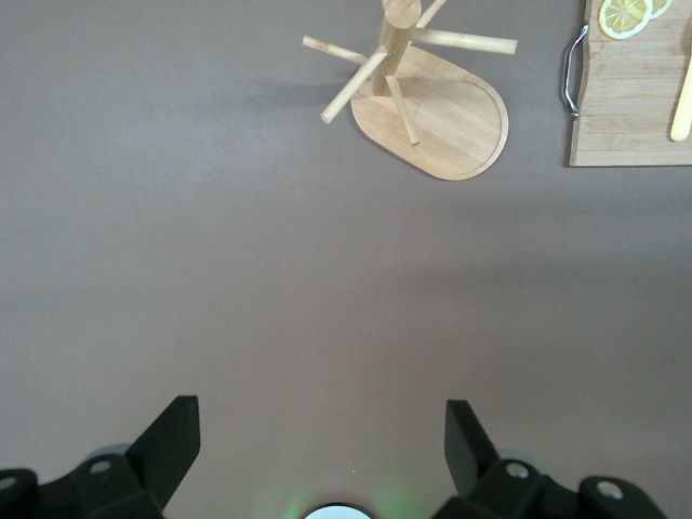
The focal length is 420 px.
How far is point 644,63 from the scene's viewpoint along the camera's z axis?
1.749ft

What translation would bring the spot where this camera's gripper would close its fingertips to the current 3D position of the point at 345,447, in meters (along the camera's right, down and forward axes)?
(0.004, 0.237, 0.520)

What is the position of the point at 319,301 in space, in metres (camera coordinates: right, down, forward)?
(-0.045, 0.055, 0.626)

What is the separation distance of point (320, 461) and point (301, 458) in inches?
1.27

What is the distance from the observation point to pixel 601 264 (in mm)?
610

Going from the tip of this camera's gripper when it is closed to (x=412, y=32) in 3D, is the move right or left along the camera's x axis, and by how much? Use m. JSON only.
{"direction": "right", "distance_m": 0.055}

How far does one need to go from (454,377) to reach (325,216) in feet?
1.049

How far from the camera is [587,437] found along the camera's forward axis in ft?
2.217

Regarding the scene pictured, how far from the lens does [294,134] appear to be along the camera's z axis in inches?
22.50

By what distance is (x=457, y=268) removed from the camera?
613 mm

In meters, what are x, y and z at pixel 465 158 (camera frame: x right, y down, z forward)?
(0.158, -0.144, 0.570)

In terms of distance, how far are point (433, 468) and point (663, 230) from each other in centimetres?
50.7

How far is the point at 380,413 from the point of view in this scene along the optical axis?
66.9 cm

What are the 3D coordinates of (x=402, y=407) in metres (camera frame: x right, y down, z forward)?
(0.085, 0.227, 0.666)

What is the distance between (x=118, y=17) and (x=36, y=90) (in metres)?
0.150

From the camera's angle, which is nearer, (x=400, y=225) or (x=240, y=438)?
(x=400, y=225)

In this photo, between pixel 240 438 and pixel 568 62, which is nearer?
pixel 568 62

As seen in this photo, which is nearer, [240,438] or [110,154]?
[110,154]

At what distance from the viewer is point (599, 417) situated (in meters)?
0.667

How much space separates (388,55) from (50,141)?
501mm

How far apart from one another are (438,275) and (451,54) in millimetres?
299

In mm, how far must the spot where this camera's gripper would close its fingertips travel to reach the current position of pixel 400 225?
458

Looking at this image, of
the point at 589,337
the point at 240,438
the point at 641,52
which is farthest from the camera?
the point at 240,438

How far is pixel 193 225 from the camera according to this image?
0.601m

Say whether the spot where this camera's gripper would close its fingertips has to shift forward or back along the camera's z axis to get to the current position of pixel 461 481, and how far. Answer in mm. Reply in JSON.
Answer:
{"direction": "back", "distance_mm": 37}

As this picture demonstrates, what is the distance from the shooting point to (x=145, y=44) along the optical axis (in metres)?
0.546

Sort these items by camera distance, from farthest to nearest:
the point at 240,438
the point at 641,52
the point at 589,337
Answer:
1. the point at 240,438
2. the point at 589,337
3. the point at 641,52
